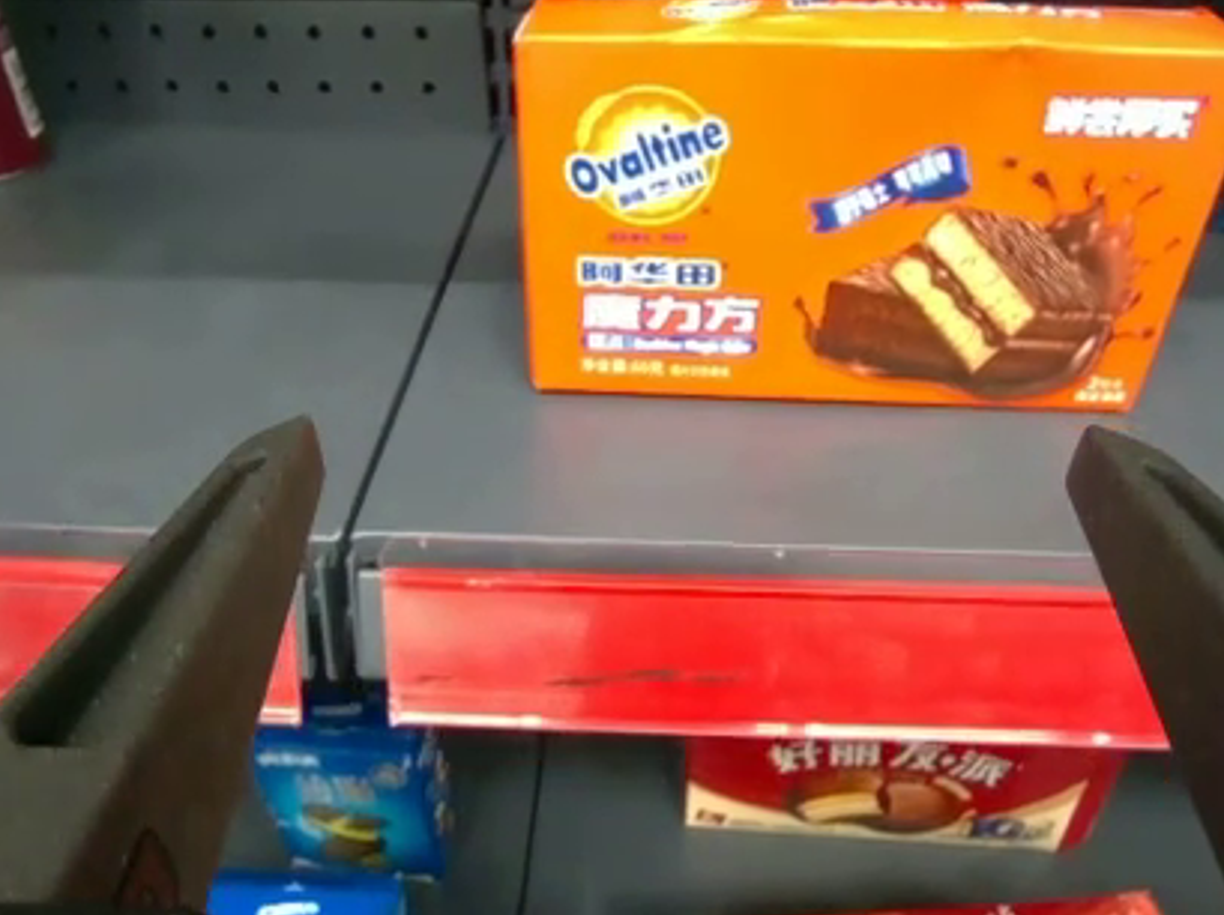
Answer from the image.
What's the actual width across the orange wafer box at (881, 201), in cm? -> 11 centimetres
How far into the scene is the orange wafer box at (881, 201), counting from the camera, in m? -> 0.26 metres
